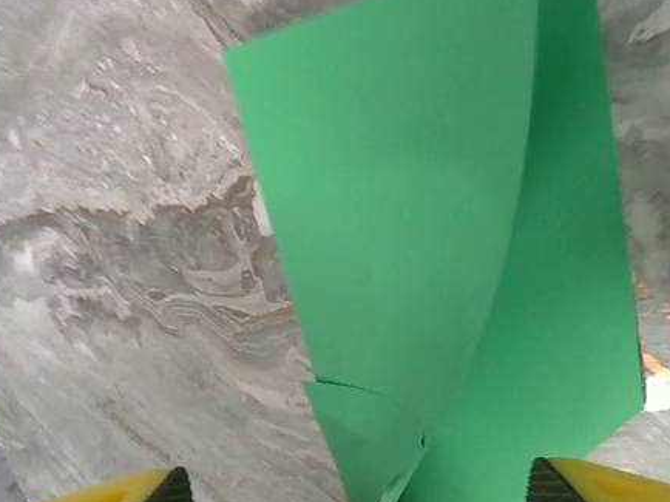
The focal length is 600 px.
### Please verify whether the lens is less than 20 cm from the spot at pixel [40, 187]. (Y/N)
N.

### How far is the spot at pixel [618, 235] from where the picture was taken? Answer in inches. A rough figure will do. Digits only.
5

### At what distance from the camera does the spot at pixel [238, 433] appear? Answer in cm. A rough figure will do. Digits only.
25

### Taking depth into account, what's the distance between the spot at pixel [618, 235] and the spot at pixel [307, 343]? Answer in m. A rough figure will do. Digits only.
0.11

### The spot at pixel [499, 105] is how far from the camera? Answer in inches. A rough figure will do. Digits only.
5

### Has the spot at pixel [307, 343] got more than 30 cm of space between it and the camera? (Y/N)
N.

